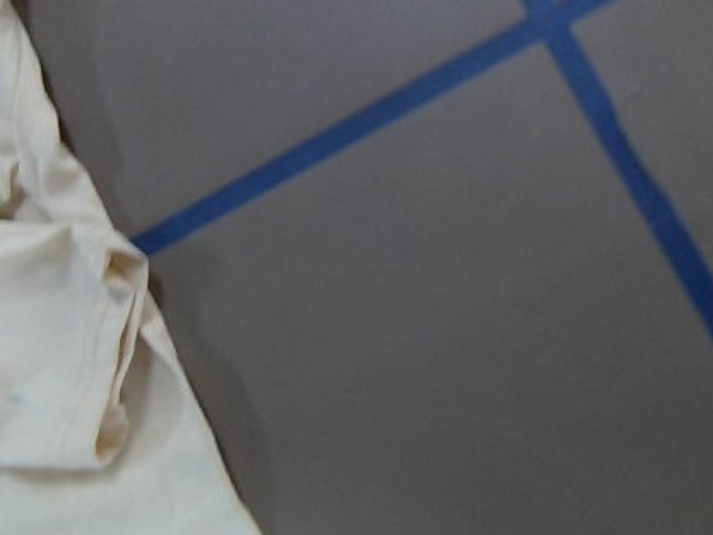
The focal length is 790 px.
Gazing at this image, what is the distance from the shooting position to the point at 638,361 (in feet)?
0.835

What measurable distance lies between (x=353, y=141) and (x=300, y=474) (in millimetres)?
120

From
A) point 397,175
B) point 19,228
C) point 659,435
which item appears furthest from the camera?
point 19,228

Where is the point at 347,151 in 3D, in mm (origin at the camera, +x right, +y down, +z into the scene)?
(-3, -42, 285)

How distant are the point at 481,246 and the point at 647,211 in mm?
55

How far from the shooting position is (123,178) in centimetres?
30.7

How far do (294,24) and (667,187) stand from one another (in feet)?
0.474

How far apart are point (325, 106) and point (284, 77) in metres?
0.020

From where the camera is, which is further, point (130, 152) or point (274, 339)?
point (130, 152)

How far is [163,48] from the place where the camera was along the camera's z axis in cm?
30.7

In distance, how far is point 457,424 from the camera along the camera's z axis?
0.267m

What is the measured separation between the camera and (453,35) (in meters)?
0.279

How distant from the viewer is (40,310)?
303 millimetres

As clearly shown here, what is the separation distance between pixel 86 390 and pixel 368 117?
14.3 centimetres

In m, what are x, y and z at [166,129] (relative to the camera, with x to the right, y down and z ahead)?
(-0.073, -0.053, 0.304)

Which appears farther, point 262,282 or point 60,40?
point 60,40

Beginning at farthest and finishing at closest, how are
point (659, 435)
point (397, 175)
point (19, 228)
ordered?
point (19, 228)
point (397, 175)
point (659, 435)

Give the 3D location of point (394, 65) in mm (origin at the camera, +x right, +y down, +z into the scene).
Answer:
(13, -72, 283)

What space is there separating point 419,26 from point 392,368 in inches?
4.79

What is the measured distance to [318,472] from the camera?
0.278 metres

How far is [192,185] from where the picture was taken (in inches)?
11.79

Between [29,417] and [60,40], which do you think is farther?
[60,40]

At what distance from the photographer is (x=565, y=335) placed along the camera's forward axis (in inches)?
10.27
